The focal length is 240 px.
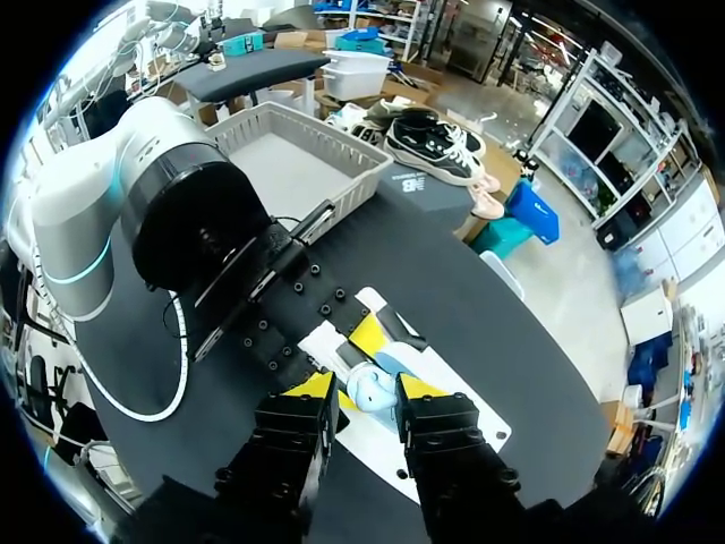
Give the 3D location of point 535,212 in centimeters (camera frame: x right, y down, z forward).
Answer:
(86.4, -37.1, 97.1)

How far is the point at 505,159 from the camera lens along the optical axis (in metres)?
0.945

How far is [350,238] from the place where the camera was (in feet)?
1.132

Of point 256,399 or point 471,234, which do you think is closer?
point 256,399

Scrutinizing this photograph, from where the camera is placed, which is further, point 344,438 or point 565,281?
point 565,281

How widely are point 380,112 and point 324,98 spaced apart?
3.544 feet

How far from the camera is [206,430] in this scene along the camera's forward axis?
210mm

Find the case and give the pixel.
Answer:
[373, 391]

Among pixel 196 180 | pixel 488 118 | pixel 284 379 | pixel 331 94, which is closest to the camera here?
pixel 196 180

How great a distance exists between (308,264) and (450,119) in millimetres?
1379

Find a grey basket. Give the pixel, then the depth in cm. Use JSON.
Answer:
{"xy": [289, 159], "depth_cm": 40.4}

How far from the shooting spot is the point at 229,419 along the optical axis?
0.729 feet

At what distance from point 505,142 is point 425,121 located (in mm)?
2422

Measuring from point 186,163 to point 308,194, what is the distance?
1.070ft

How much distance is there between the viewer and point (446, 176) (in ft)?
1.909

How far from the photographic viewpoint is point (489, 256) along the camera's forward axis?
3.432 feet

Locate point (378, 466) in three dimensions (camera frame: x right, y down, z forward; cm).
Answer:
(1.3, 21.2, 22.0)

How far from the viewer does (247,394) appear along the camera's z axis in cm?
23.9

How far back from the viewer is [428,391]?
92 mm
